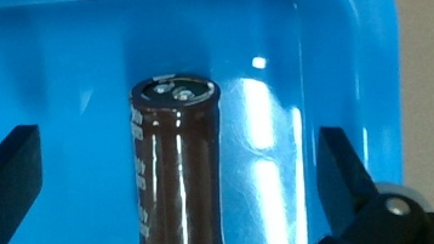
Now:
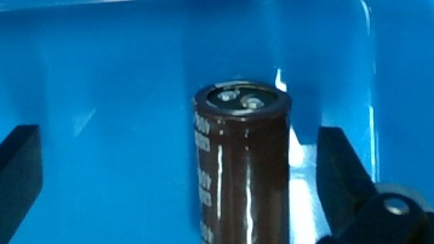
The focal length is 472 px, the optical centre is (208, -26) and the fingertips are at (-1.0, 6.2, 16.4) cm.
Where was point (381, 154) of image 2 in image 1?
[309, 139]
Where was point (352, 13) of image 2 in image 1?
[280, 10]
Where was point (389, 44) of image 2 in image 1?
[313, 39]
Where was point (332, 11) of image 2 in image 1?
[262, 8]
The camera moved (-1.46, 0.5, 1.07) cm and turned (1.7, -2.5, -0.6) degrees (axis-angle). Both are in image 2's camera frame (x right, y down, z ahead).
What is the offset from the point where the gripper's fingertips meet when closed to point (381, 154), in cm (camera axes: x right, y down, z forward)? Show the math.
In image 1: (309, 139)
Lens distortion: small
Without the rotation = (309, 139) rotated by (-1.7, 2.5, 0.6) degrees = (330, 158)
Disparity in x = 330 - 381 = -51 px
Pixels from centre = 330 - 208 = 122 px
Depth = (focal length × move right - pixels from centre × move ahead) / disparity = (472 × (-1.46) - 122 × 1.07) / (-51) = (-689.12 - 130.54) / (-51) = -819.66 / (-51) = 16.1 cm
Right of the camera = (x - centre x) × depth / focal length = (381 - 208) × 16.1 / 472 = 5.9 cm
Down from the camera = (y - centre y) × depth / focal length = (154 - (-26)) × 16.1 / 472 = 6.1 cm
Offset = (right, down, depth) - fingertips = (5.9, 6.1, 16.1) - (-1.0, 6.2, 16.4) = (6.9, -0.1, -0.3) cm
Is that point where the fingertips would close? no
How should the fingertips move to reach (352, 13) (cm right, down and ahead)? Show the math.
In image 1: (280, 10)
Lens distortion: small
Without the rotation = (280, 10) rotated by (-1.7, 2.5, 0.6) degrees = (301, 25)
Disparity in x = 301 - 352 = -51 px
Pixels from centre = 301 - 208 = 93 px
Depth = (focal length × move right - pixels from centre × move ahead) / disparity = (472 × (-1.46) - 93 × 1.07) / (-51) = (-689.12 - 99.51) / (-51) = -788.63 / (-51) = 15.5 cm
Right of the camera = (x - centre x) × depth / focal length = (352 - 208) × 15.5 / 472 = 4.7 cm
Down from the camera = (y - centre y) × depth / focal length = (13 - (-26)) × 15.5 / 472 = 1.3 cm
Offset = (right, down, depth) - fingertips = (4.7, 1.3, 15.5) - (-1.0, 6.2, 16.4) = (5.7, -4.9, -0.9) cm
Is that point where the fingertips would close? no
